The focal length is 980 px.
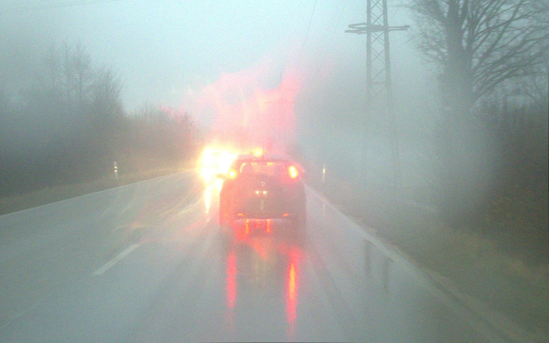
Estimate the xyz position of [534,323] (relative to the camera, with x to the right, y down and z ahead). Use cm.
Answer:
(236, 140, 885)

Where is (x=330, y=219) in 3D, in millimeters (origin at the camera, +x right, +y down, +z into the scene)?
(1030, 910, 17499)

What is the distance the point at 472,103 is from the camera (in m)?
25.0

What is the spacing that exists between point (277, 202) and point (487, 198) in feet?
16.7

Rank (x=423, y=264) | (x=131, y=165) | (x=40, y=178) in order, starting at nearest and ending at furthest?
(x=423, y=264) < (x=40, y=178) < (x=131, y=165)

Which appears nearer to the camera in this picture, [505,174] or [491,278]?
[491,278]

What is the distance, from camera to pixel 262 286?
57.6 feet

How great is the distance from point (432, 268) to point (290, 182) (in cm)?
488

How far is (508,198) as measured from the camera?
61.7ft

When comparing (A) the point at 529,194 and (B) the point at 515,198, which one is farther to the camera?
(B) the point at 515,198

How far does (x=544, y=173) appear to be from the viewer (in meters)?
15.7

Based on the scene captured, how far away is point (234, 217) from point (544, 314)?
910 centimetres

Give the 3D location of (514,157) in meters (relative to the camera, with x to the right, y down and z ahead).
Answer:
(4.72, -0.20, 19.11)

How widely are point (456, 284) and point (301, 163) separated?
6.85 m

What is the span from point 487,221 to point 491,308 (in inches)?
386

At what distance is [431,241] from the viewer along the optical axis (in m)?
16.1

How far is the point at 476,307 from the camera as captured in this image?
9734 mm

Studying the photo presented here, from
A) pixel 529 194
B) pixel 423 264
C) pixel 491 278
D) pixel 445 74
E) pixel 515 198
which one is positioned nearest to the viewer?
pixel 491 278

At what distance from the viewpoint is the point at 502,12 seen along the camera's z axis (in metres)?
23.0

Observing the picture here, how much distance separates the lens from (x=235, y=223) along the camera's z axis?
17.5 meters

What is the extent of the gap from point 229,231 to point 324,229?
170cm

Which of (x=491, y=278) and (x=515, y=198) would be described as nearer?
(x=491, y=278)

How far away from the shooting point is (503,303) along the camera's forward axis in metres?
10.0
